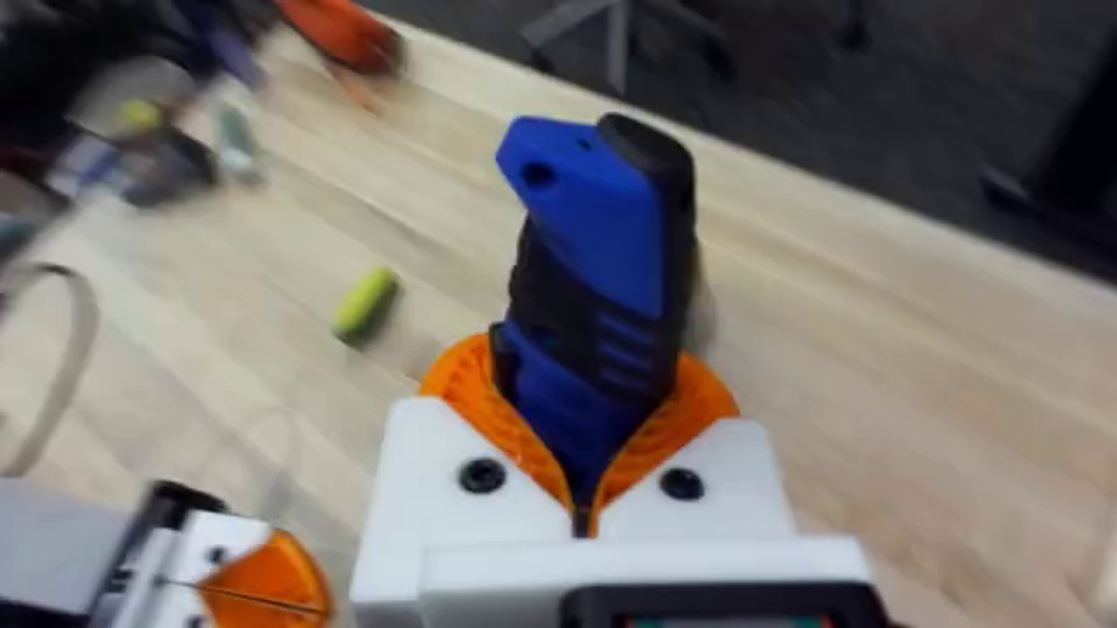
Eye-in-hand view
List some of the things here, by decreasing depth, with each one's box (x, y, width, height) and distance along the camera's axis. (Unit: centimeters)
office chair base: [981, 169, 136, 87]; 159.5 cm
orange tool: [276, 0, 124, 108]; 83.6 cm

